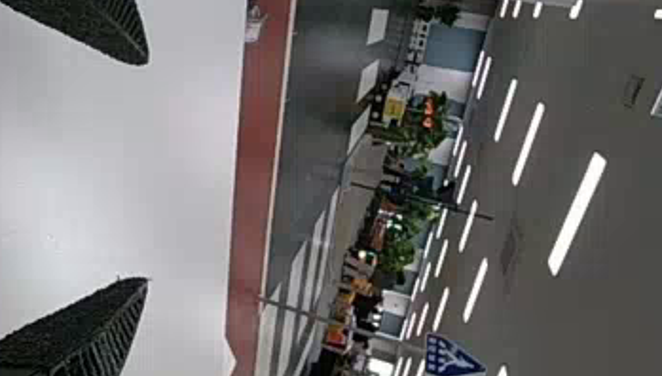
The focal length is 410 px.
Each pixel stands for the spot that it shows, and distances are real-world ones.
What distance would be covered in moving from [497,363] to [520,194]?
2313mm

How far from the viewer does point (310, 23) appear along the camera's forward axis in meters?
3.364

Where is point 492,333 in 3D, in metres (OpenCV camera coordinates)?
(2.243, 2.021, 5.890)

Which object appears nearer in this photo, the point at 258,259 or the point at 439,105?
the point at 258,259

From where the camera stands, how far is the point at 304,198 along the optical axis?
15.063 feet

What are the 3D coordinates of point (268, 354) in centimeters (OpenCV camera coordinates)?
(-70.1, 184.3, 460.4)

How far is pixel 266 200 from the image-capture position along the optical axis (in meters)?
3.417

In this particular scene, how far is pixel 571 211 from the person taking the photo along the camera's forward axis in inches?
162.20

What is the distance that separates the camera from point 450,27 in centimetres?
1191.0

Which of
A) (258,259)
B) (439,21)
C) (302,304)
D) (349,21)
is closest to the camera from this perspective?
(258,259)

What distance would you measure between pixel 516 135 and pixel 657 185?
4238 mm

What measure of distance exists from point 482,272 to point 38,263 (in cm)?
746.3

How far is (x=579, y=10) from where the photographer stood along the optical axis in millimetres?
5325

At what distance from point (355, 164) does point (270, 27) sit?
535.3 centimetres

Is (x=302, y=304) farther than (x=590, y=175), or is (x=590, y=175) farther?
(x=302, y=304)

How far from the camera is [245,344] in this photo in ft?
12.528

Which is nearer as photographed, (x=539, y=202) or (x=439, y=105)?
(x=539, y=202)

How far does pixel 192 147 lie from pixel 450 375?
3.274m

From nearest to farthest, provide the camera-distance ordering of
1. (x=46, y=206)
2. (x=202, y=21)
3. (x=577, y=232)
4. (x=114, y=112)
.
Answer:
(x=46, y=206) → (x=114, y=112) → (x=202, y=21) → (x=577, y=232)

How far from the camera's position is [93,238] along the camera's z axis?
0.324m

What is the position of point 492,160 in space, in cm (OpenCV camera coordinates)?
(322.6, -56.1, 835.5)

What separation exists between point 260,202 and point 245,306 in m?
0.968

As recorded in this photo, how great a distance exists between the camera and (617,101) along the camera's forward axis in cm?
377.9
